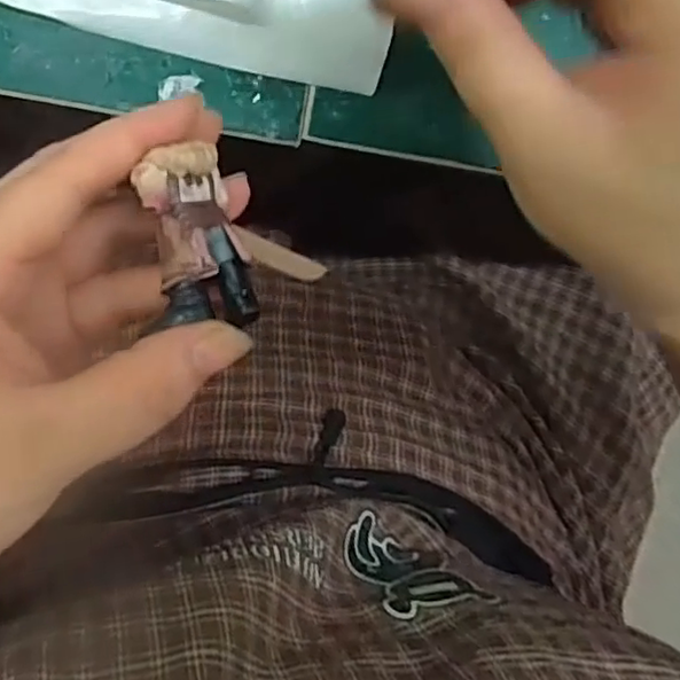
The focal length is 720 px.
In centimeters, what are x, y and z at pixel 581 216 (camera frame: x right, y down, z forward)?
(5.9, -3.3, 19.1)

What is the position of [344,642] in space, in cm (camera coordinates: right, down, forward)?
(-0.2, 9.0, 25.0)

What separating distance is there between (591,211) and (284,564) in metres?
0.147

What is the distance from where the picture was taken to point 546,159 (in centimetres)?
18.3

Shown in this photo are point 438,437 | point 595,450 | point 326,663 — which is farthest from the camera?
point 595,450

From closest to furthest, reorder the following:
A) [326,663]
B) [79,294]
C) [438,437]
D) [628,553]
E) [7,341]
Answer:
1. [7,341]
2. [79,294]
3. [326,663]
4. [438,437]
5. [628,553]

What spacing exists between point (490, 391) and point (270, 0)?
27.4 cm

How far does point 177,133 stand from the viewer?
7.35 inches

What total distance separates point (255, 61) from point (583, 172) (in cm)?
11.5

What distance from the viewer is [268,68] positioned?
23.8cm

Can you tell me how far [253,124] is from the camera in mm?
243

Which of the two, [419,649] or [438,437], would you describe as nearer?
[419,649]

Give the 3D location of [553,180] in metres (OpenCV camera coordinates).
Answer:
(0.051, -0.041, 0.186)

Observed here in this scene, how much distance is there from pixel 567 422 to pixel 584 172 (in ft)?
0.964

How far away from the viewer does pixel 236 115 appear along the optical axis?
0.239 metres

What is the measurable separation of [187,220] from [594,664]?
0.181 metres

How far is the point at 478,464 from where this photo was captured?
38.1 centimetres

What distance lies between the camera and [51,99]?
216mm

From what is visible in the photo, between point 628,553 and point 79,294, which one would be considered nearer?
point 79,294

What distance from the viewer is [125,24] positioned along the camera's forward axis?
217 mm

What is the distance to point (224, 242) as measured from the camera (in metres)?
0.196

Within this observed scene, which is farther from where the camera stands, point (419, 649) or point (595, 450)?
point (595, 450)

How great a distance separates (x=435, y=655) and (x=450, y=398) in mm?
171
